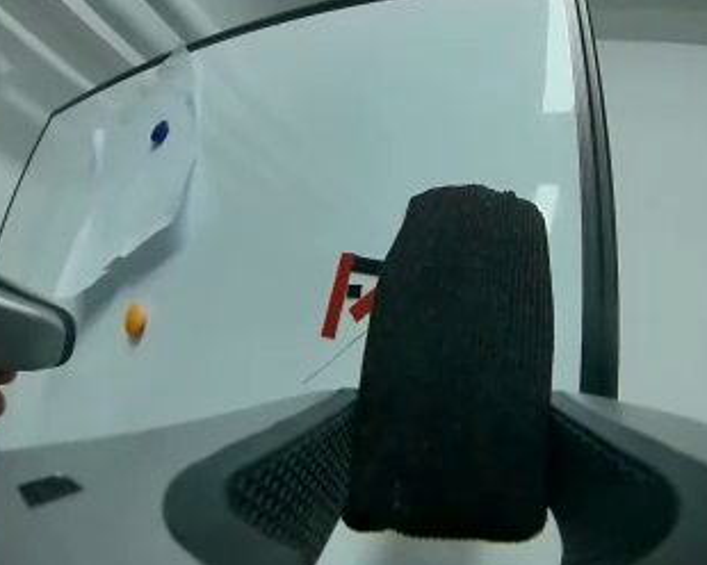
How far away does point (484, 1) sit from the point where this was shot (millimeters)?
Roughly 241 mm.
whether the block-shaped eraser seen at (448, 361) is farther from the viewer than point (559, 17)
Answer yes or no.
No.
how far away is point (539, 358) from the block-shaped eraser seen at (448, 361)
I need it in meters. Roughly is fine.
Roughly 0.03 m.
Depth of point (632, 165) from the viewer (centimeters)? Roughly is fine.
Roughly 74 cm.
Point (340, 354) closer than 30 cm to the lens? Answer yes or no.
Yes.
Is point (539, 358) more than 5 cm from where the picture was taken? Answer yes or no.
Yes.
